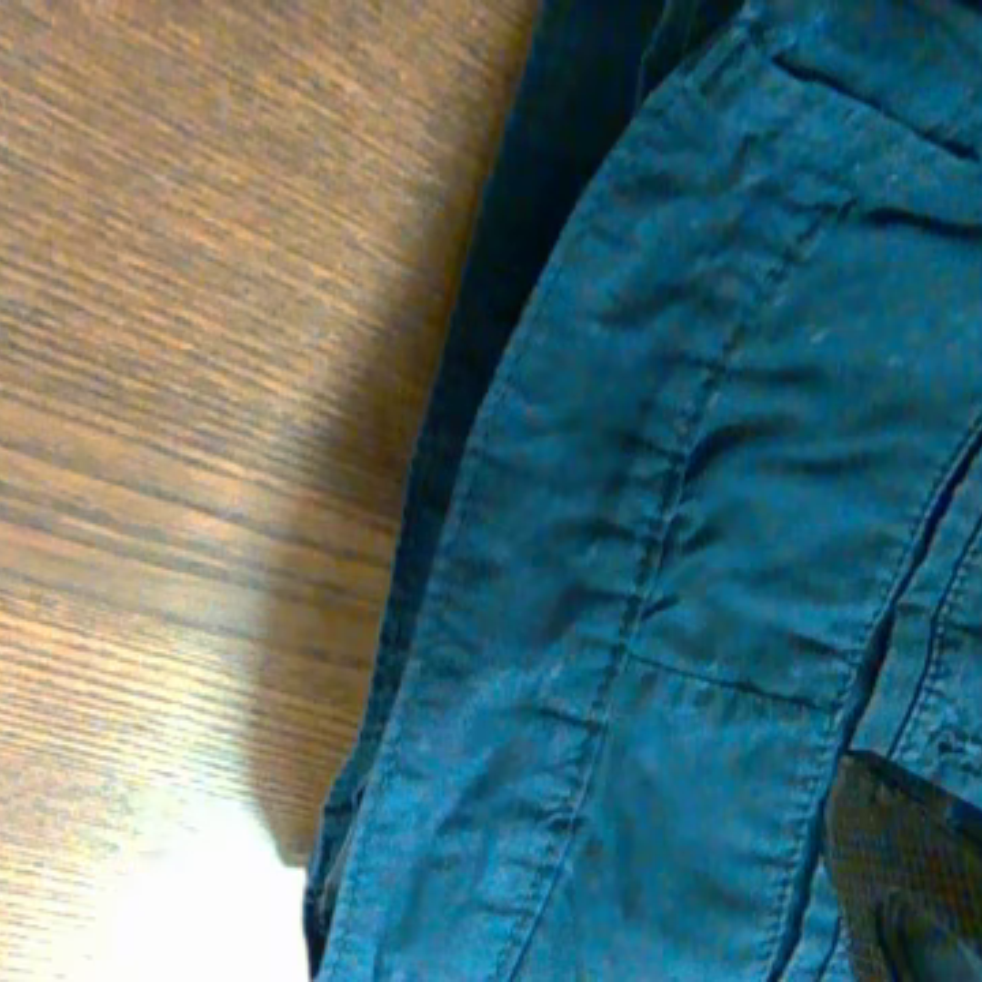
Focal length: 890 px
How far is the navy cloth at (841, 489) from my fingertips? 15.0 centimeters in a straight line.
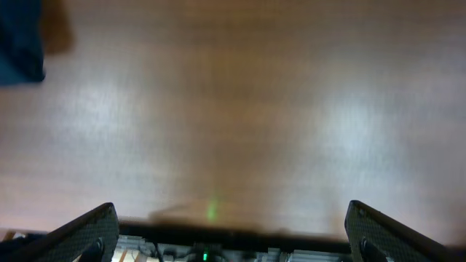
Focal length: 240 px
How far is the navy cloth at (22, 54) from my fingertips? 19.0 centimeters in a straight line.
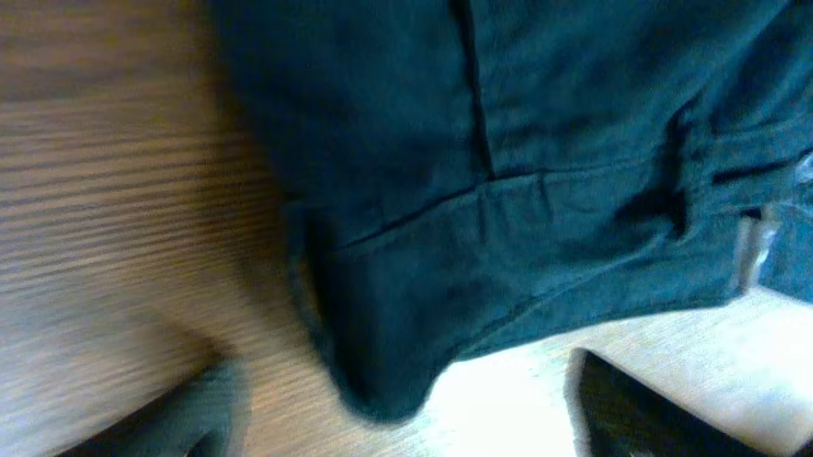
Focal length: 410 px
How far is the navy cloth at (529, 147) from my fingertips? 7.2 centimeters in a straight line.
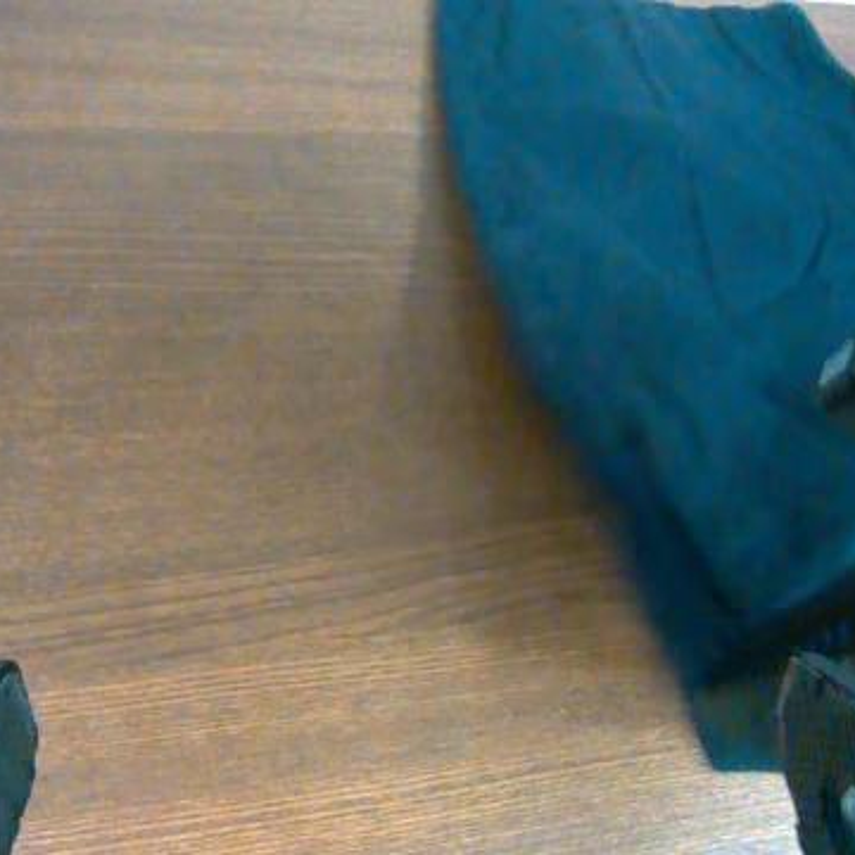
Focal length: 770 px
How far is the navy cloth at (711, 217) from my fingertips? 42.6 centimeters in a straight line.
